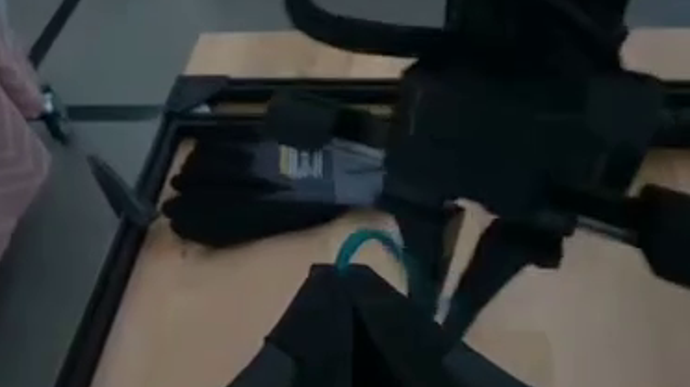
which one is more distant the spot at <295, 287> or the spot at <145, 32>
Answer in a sentence. Of the spot at <295, 287> and the spot at <145, 32>, the camera is farther from the spot at <145, 32>.
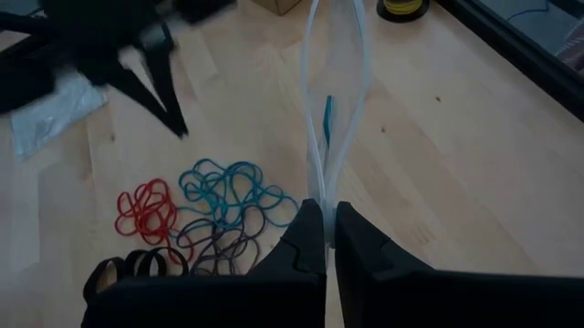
which one is more distant the spot at <91, 161> or the spot at <565, 127>
Answer in a sentence. Of the spot at <91, 161> and the spot at <565, 127>, the camera is farther from the spot at <91, 161>.
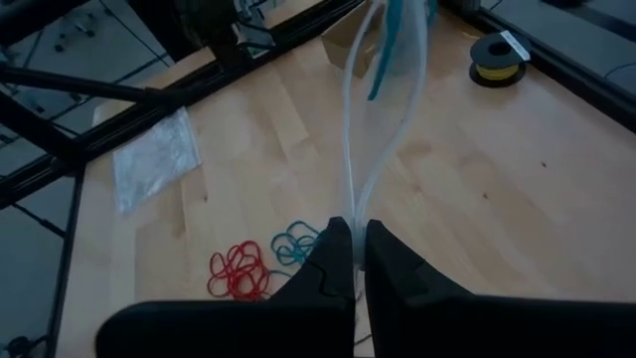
which one is more distant the spot at <509, 84> or the spot at <231, 42>
Answer in a sentence. Of the spot at <509, 84> and the spot at <231, 42>, the camera is farther from the spot at <231, 42>.
